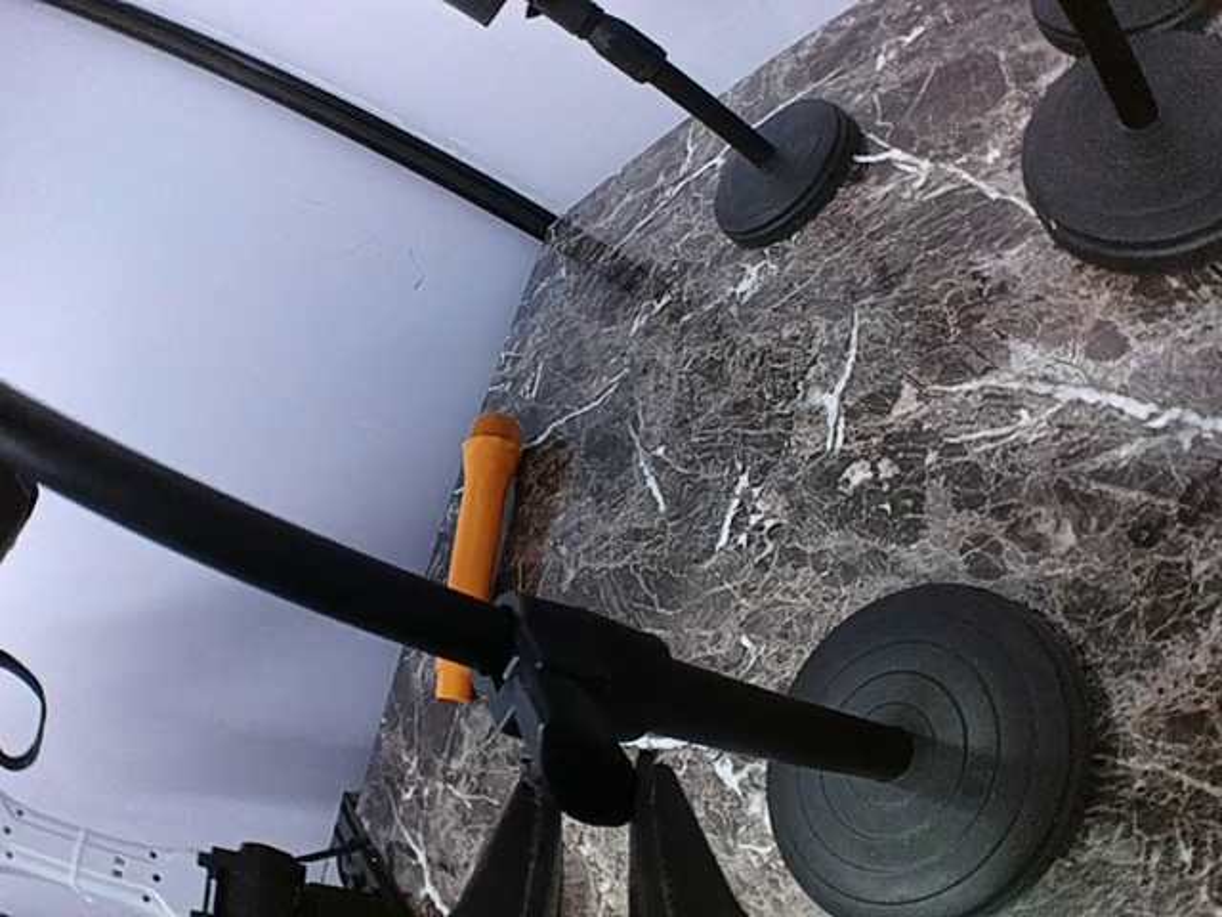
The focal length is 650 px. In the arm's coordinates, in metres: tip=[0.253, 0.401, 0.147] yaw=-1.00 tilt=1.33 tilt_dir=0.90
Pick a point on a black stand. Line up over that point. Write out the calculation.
Black stand: pixel (1121, 144)
Where the gripper would land: (933, 815)
Gap right in the picture ~ 0.158 m
Gap up in the picture ~ 0.166 m
Picture right, in the arm's axes = (cos(yaw), sin(yaw)) = (cos(-1.00), sin(-1.00)) = (0.540, -0.841)
Picture up, in the arm's axes = (-sin(yaw), cos(yaw)) = (0.841, 0.540)
Move = gap right * picture right + gap up * picture up = 0.158 * (0.540, -0.841) + 0.166 * (0.841, 0.540) = (0.225, -0.043) m
Goal = tip + move = (0.253, 0.401) + (0.225, -0.043) = (0.478, 0.358) m
Length of the move = sqrt(0.225**2 + (-0.043)**2) = 0.229 m
Lined up before moving (within 0.02 m)? 0.229 >= 0.02, so no
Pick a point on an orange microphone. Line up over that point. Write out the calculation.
Orange microphone: pixel (493, 444)
Where the gripper would land: (933, 815)
Gap right in the picture ~ -0.267 m
Gap up in the picture ~ 0.325 m
Picture right, in the arm's axes = (cos(yaw), sin(yaw)) = (cos(-1.00), sin(-1.00)) = (0.540, -0.841)
Picture up, in the arm's axes = (-sin(yaw), cos(yaw)) = (0.841, 0.540)
Move = gap right * picture right + gap up * picture up = -0.267 * (0.540, -0.841) + 0.325 * (0.841, 0.540) = (0.129, 0.400) m
Goal = tip + move = (0.253, 0.401) + (0.129, 0.400) = (0.382, 0.801) m
Length of the move = sqrt(0.129**2 + 0.400**2) = 0.420 m
Lined up before moving (within 0.02 m)? 0.420 >= 0.02, so no
